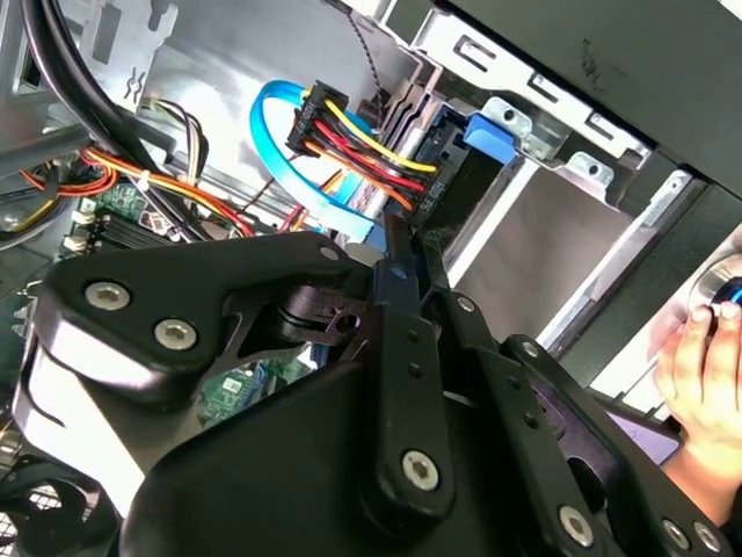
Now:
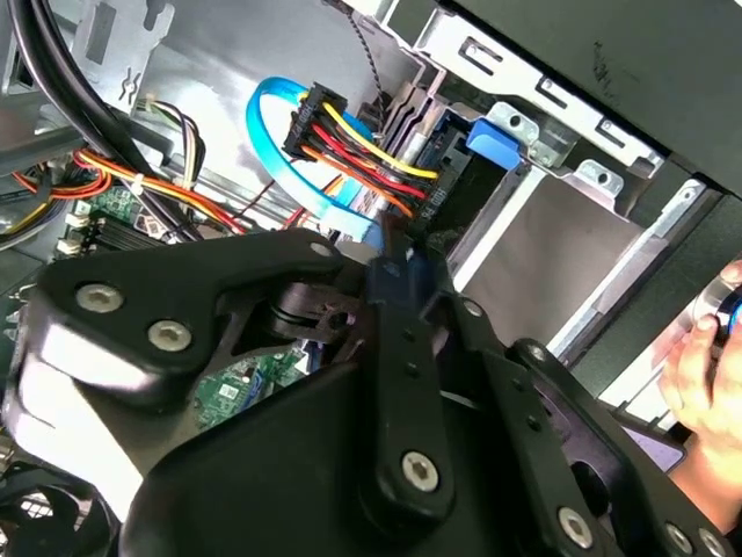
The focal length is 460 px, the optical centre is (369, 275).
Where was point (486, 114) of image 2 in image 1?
[481, 109]
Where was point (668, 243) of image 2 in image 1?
[656, 231]
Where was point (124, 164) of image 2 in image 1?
[130, 160]
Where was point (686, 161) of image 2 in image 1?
[673, 153]
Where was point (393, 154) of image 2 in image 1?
[392, 149]
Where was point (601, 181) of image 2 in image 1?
[591, 173]
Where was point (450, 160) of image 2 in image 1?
[448, 155]
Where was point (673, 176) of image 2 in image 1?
[660, 167]
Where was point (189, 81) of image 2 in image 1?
[192, 81]
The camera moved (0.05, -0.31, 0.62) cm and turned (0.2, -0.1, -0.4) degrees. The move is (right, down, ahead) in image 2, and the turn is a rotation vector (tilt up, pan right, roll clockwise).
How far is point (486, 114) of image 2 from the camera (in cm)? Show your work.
Same point in image 1: (481, 109)
Lens distortion: small
With the camera's turn undone = (481, 109) rotated by (-0.2, 0.1, 0.4) degrees = (483, 112)
Disparity in x = 483 - 486 = -3 px, too small to triangulate
Estimated depth ≈ 13.9 cm
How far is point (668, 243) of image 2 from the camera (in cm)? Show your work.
Same point in image 1: (656, 231)
Lens distortion: small
With the camera's turn undone = (656, 231) rotated by (-0.2, 0.1, 0.4) degrees = (657, 235)
Disparity in x = 657 - 668 = -11 px
Pixels from centre = 657 - 369 = 288 px
Depth = (focal length × move right - pixels from centre × move ahead) / disparity = (460 × 0.05 - 288 × 0.62) / (-11) = (23 - 178.56) / (-11) = -155.56 / (-11) = 14.1 cm
